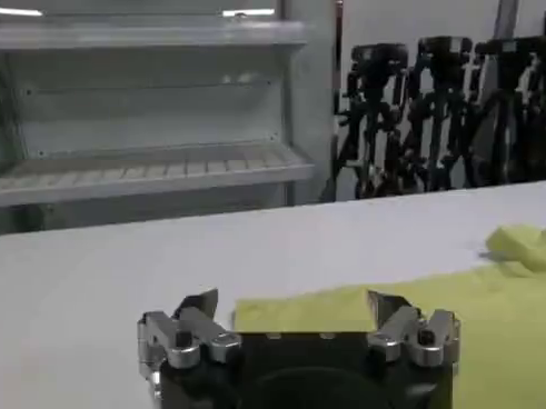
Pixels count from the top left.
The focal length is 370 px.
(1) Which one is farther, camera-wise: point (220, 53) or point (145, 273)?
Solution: Point (220, 53)
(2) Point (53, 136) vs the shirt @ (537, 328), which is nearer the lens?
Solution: The shirt @ (537, 328)
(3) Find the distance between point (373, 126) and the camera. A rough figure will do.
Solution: 114 cm
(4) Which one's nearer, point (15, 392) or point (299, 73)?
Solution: Point (15, 392)
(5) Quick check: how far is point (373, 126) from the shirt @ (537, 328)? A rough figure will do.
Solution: 91 cm
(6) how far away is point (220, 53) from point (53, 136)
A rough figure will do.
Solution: 61 cm
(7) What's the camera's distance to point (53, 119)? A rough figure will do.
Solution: 118 cm
